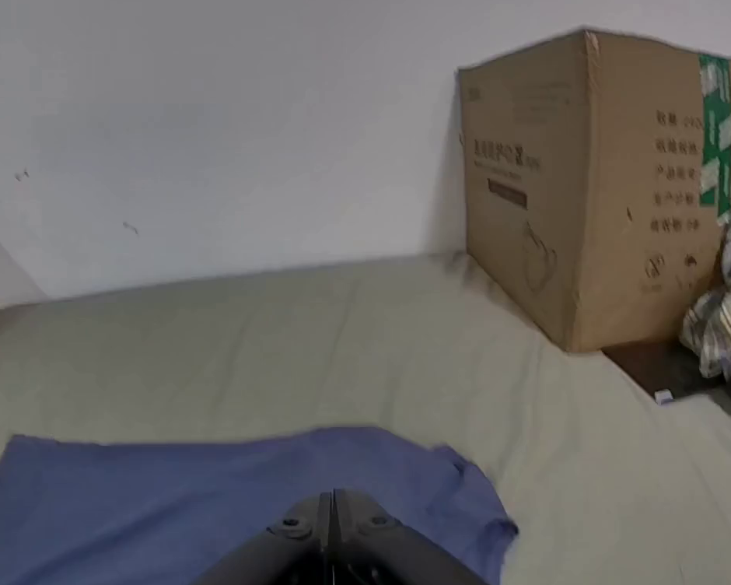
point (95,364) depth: 72.5cm
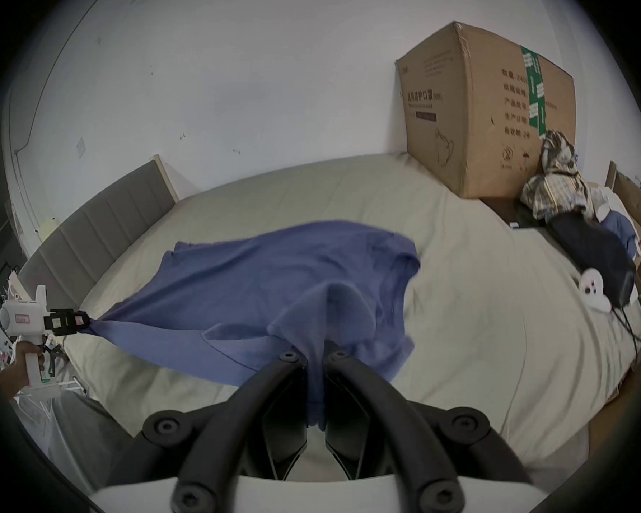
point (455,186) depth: 49.8cm
